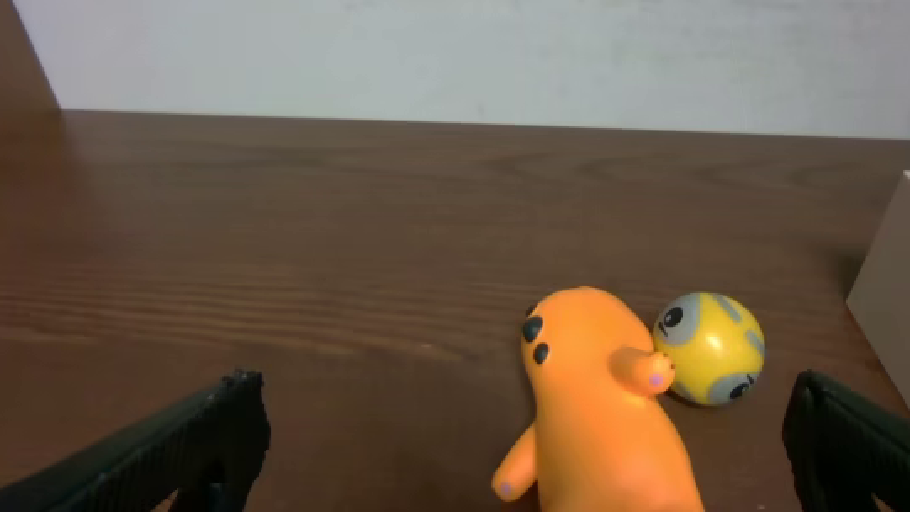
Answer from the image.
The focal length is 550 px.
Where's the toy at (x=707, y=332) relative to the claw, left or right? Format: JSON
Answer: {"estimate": "right"}
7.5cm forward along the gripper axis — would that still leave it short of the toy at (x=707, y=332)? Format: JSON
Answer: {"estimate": true}
